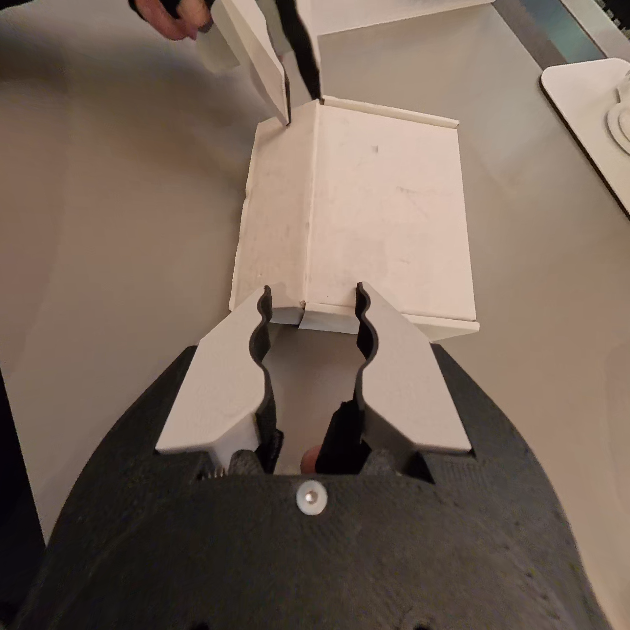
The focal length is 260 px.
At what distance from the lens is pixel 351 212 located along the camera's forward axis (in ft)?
0.534

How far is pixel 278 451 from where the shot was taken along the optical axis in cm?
17.1

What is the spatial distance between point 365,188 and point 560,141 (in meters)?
0.286

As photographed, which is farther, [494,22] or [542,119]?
[494,22]

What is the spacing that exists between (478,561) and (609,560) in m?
0.267

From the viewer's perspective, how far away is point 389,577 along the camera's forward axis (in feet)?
0.133

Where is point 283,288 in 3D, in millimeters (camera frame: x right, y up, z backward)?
(-18, 15, -152)

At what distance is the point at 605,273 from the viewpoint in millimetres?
252

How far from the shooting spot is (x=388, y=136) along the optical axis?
7.18 inches

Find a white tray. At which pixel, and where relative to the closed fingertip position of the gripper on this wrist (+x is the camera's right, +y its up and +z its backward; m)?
(586, 129), offset (0.302, 0.191, -0.142)

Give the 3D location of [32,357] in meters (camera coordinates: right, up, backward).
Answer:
(-0.175, -0.026, -0.164)

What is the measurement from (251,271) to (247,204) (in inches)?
2.08

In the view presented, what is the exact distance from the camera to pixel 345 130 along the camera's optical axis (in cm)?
17.9

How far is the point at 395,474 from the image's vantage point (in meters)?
0.062

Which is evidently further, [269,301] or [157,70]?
[157,70]

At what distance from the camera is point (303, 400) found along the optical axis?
0.597ft

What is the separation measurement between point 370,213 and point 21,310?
230mm

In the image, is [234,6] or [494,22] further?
[494,22]
